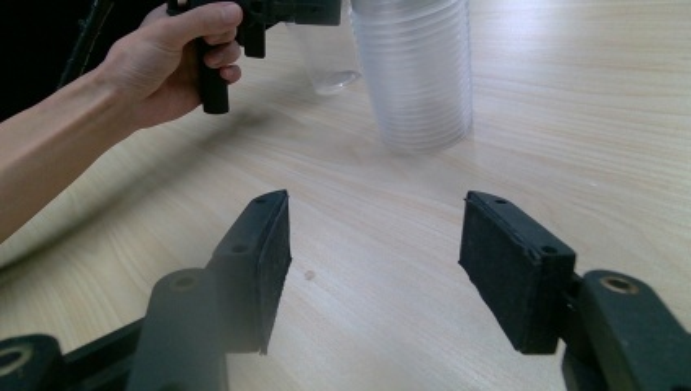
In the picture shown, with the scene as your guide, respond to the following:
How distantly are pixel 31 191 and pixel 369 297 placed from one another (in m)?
0.254

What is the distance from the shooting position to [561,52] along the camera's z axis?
290 millimetres

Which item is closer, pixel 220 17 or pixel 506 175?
pixel 506 175

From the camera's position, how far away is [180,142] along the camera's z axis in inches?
14.23

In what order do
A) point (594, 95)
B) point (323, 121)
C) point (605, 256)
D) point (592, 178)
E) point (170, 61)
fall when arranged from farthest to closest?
1. point (323, 121)
2. point (170, 61)
3. point (594, 95)
4. point (592, 178)
5. point (605, 256)

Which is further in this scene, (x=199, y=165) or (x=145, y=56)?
(x=199, y=165)

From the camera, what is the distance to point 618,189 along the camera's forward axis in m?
0.184

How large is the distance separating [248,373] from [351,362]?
5.0 centimetres

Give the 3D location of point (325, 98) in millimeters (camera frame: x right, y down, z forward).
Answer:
(-19, -93, 343)

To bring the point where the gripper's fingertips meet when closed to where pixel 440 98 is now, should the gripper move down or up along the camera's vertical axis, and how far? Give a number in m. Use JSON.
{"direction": "up", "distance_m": 0.067}

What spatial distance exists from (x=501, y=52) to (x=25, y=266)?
17.16 inches

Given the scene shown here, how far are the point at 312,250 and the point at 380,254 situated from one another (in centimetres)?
4.2

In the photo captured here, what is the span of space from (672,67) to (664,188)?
4.79 inches

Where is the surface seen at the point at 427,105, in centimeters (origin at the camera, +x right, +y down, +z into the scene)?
(5.2, -5.6, 22.1)

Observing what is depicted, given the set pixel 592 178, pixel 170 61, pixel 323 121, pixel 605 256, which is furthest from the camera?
pixel 323 121

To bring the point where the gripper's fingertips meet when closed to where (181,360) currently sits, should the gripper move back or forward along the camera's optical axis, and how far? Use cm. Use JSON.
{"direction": "back", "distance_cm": 6.3}

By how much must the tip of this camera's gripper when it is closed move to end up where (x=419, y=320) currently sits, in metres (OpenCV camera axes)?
(0.026, 0.051, 0.051)

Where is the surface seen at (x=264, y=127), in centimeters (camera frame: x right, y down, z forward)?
(-7.6, -6.3, 33.5)

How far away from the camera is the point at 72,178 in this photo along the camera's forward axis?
273 mm

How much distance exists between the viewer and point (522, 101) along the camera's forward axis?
25.8cm

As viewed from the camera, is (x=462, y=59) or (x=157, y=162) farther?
(x=157, y=162)

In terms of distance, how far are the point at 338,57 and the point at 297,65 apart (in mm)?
113

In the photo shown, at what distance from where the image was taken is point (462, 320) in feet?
0.518

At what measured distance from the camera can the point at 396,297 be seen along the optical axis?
0.175 m

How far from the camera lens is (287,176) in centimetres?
26.9

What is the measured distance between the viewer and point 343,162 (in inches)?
10.39

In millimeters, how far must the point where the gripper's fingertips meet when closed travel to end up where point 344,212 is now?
114
